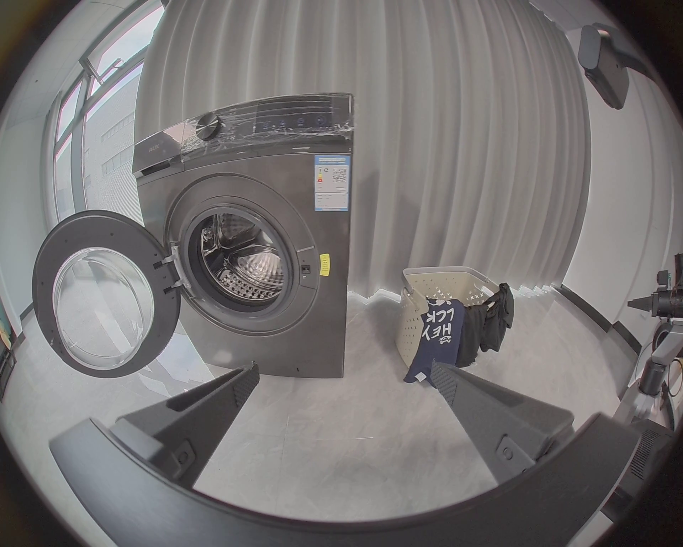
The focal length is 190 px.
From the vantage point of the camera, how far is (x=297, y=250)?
41.8cm

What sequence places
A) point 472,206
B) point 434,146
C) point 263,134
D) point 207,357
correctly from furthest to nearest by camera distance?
point 472,206, point 434,146, point 207,357, point 263,134

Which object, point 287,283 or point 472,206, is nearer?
point 287,283

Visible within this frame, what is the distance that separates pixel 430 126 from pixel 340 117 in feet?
2.322

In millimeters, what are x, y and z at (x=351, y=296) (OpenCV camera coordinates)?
(72, 151, 1162)

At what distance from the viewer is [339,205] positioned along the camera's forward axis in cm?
36.3

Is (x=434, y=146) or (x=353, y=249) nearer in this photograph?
(x=434, y=146)

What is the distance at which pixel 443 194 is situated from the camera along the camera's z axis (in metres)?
0.877

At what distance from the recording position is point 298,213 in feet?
1.215

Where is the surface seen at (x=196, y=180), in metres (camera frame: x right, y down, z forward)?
(-0.328, -0.211, 0.328)

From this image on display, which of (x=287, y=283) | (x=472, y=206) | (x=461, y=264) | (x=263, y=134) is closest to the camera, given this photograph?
(x=263, y=134)

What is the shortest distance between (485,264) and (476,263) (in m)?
0.062

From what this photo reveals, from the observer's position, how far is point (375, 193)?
33.18 inches

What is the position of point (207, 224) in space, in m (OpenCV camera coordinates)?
(-0.367, -0.132, 0.436)

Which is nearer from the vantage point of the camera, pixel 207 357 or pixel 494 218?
pixel 207 357

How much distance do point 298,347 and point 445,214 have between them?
0.968 meters

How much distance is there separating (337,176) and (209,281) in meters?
0.495

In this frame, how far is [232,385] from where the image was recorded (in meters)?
0.072

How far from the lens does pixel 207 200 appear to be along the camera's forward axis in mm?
359

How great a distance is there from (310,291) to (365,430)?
18.97 inches

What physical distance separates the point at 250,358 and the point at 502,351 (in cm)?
116.0

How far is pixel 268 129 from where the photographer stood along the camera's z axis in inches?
11.20

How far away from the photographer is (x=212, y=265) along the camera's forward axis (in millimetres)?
614
